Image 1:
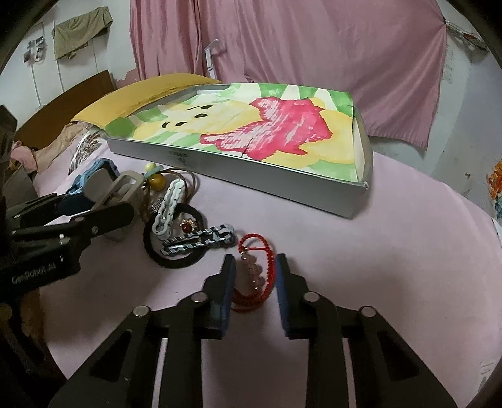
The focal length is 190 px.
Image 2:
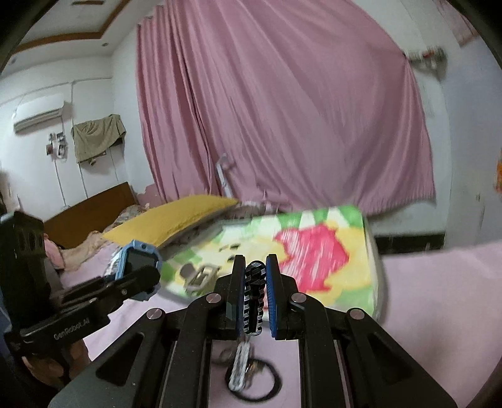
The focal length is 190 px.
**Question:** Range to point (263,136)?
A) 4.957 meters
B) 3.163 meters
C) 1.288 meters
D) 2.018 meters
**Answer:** C) 1.288 meters

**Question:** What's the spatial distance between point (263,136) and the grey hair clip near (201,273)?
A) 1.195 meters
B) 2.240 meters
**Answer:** A) 1.195 meters

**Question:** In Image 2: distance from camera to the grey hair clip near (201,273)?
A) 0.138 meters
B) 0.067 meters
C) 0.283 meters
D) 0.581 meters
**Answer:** C) 0.283 meters

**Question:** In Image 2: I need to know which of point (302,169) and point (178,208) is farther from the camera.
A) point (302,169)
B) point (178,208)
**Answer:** A) point (302,169)

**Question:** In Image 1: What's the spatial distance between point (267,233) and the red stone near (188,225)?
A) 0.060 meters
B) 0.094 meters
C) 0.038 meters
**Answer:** A) 0.060 meters

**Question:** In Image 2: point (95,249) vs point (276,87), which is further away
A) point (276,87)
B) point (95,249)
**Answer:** B) point (95,249)

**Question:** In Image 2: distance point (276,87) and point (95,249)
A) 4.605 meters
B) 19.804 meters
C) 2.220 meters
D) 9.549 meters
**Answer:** C) 2.220 meters

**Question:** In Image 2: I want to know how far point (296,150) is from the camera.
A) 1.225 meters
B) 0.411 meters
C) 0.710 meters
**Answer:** A) 1.225 meters

